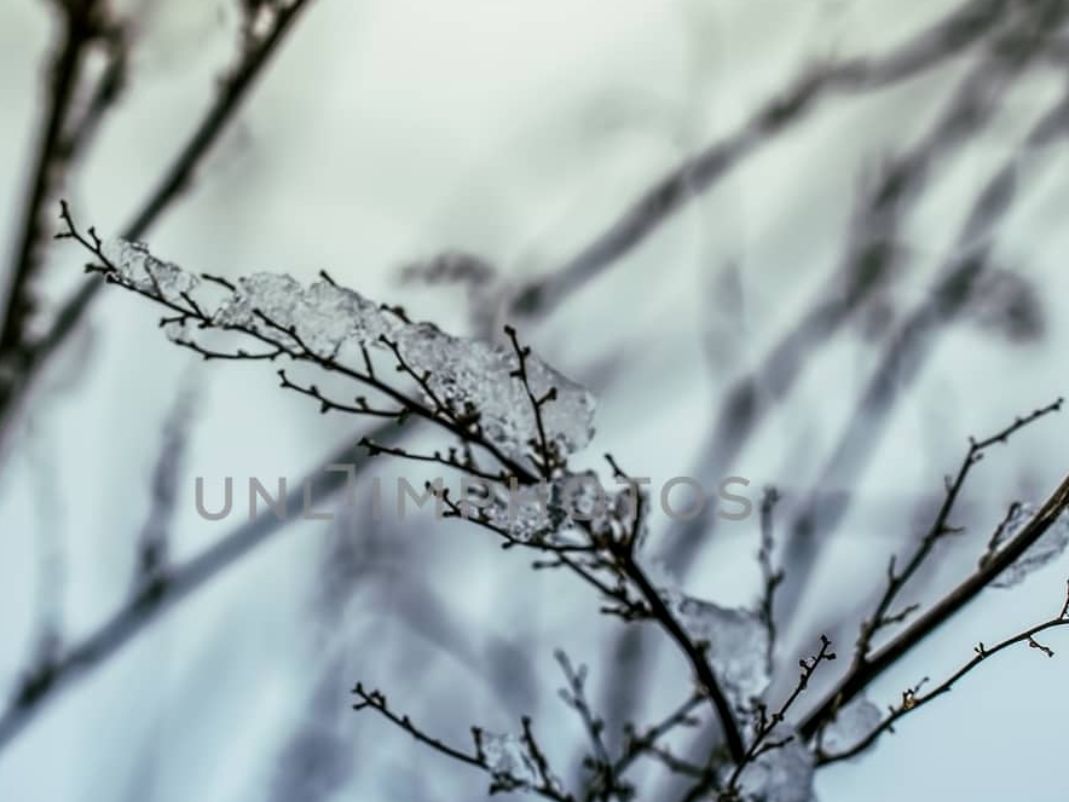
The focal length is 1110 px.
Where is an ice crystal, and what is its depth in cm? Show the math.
Pixel: (394, 341)
Opposite edges: (123, 260), (591, 427)
Span in the image = √((591 − 123)² + (427 − 260)²) = 497 px
Real span ≈ 5.0 cm
Depth = focal length × real span / span in the image = 1110 × 5.0 / 497 = 11.2 cm
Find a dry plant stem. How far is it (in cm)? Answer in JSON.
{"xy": [1006, 645], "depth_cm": 11.6}
